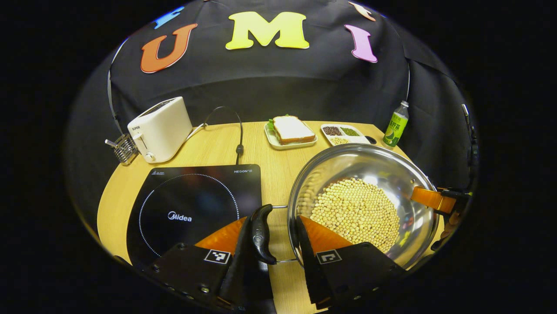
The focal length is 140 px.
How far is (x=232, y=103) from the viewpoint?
0.504 meters

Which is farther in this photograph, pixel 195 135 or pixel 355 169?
pixel 195 135

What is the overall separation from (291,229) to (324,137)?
1.211ft

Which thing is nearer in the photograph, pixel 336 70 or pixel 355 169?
pixel 355 169

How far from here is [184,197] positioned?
0.619 feet

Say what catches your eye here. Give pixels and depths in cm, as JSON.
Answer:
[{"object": "pot", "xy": [360, 205], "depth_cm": 19.0}, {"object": "induction cooktop", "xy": [196, 209], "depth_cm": 17.5}]

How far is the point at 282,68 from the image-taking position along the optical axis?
1.457 ft

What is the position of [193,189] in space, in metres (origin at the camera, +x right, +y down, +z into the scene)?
(-0.145, 0.059, 0.206)

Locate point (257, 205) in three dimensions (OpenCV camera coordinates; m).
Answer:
(-0.029, 0.077, 0.193)

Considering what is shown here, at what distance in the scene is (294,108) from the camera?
0.563m

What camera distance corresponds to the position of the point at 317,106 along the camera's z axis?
1.816ft

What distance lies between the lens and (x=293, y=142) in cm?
35.5

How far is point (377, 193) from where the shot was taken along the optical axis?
0.206m

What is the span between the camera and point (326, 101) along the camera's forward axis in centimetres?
53.4

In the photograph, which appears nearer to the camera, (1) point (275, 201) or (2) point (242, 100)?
(1) point (275, 201)

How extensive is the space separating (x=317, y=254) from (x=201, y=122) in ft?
2.066

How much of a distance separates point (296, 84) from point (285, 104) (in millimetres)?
112

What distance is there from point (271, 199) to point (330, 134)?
288 millimetres
